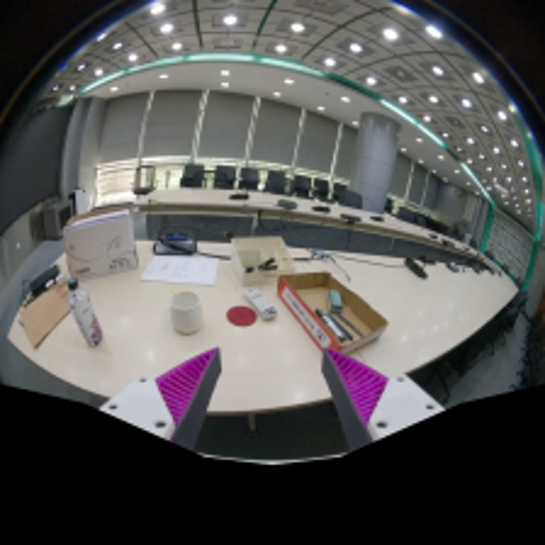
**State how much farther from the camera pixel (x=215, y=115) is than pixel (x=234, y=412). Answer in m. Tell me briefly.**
3.59 m.

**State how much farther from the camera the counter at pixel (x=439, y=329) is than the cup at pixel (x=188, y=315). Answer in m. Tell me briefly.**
0.20 m.

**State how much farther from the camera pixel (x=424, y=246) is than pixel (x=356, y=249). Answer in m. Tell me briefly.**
0.64 m.

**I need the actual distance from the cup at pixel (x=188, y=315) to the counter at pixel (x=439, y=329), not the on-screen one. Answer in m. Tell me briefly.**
Around 0.96 m.

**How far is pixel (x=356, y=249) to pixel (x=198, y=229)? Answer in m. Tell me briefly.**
Looks like 2.20 m.

